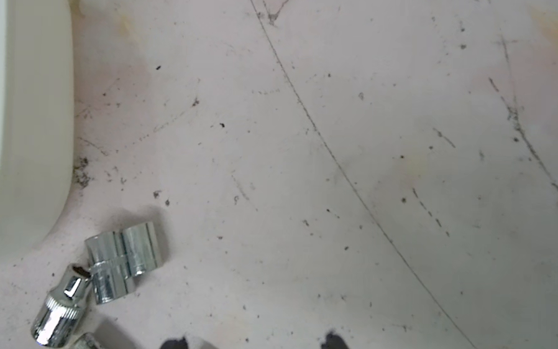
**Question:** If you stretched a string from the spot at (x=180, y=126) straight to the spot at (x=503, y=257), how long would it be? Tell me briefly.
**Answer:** 14.4 centimetres or so.

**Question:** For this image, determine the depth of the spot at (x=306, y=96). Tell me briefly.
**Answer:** 18.7 centimetres, roughly.

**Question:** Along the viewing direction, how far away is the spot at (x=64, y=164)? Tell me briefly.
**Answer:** 17.5 centimetres from the camera.

